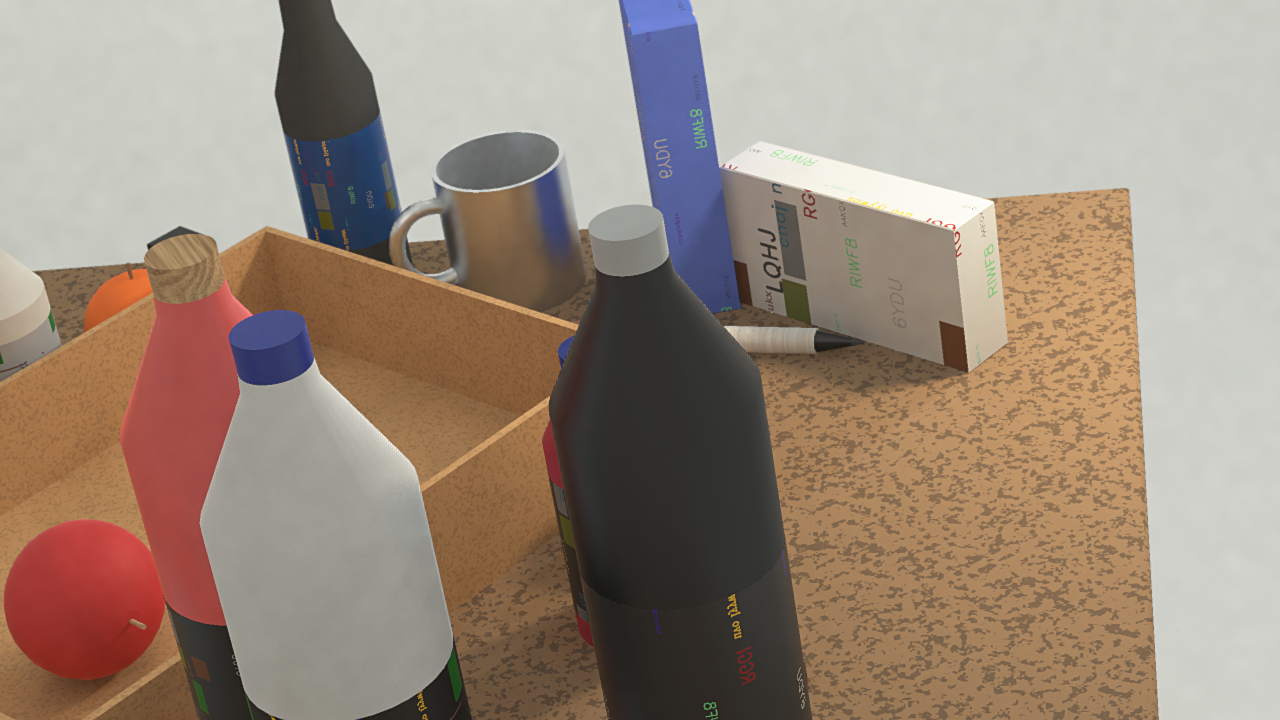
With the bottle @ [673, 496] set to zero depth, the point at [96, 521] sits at 30 cm.
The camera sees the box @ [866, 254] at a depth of 161 cm.
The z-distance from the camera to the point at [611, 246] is 112 cm.
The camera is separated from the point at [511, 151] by 176 cm.
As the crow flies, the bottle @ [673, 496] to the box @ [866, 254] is 49 cm.
